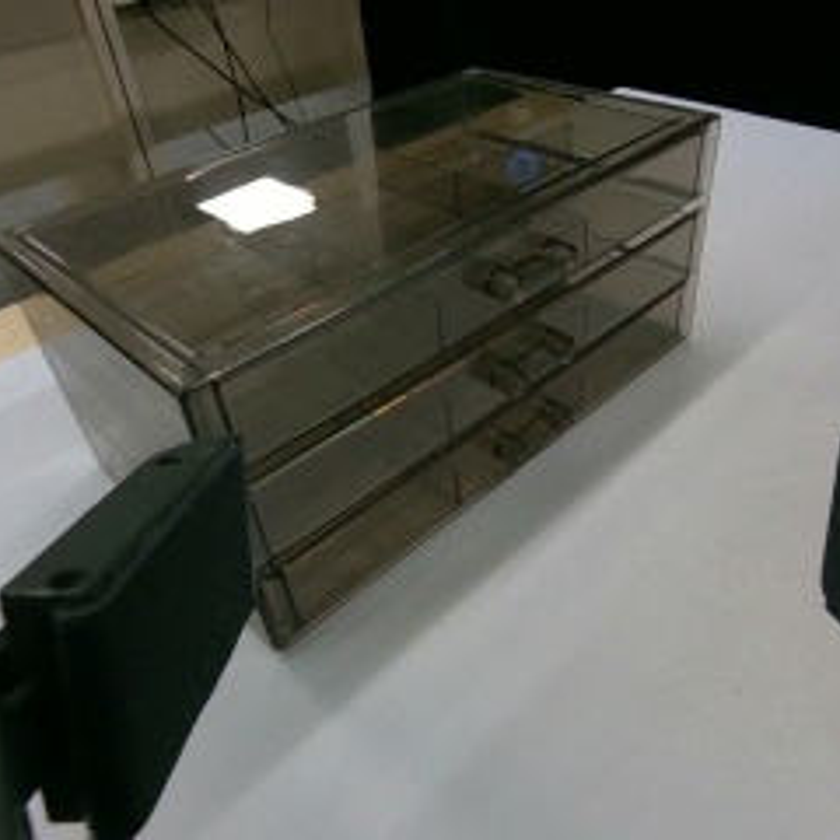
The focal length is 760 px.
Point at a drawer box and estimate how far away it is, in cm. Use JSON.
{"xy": [390, 334], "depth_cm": 21.9}
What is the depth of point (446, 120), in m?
0.35
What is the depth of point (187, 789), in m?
0.21
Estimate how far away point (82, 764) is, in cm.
6.4
